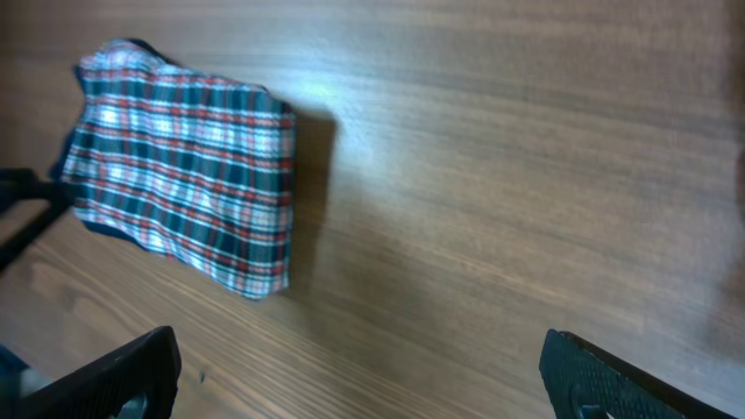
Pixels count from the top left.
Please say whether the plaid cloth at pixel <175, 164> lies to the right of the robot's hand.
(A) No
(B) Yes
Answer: A
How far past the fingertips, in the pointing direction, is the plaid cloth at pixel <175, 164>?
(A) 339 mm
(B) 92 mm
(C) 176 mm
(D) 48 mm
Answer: A
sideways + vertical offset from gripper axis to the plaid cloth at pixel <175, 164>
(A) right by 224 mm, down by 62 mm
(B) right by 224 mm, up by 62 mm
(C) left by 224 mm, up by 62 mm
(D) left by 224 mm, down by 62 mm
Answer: D
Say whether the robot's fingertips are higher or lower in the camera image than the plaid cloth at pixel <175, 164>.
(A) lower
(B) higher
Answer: A
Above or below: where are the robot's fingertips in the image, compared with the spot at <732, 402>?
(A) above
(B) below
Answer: A
